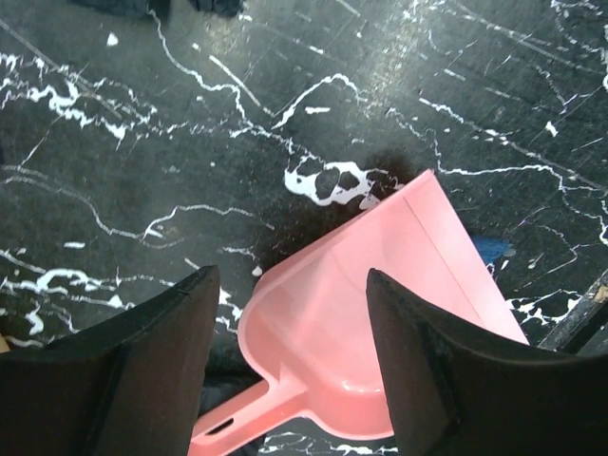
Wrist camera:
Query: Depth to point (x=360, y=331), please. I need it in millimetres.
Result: 228 mm
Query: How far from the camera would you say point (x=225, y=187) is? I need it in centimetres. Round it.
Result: 18 cm
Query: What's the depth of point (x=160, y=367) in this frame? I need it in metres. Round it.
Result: 0.09 m
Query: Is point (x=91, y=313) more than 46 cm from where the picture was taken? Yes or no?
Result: no
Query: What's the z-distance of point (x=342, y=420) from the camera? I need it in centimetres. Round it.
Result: 23 cm
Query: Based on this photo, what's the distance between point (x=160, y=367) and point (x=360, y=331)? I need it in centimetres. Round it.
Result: 16 cm
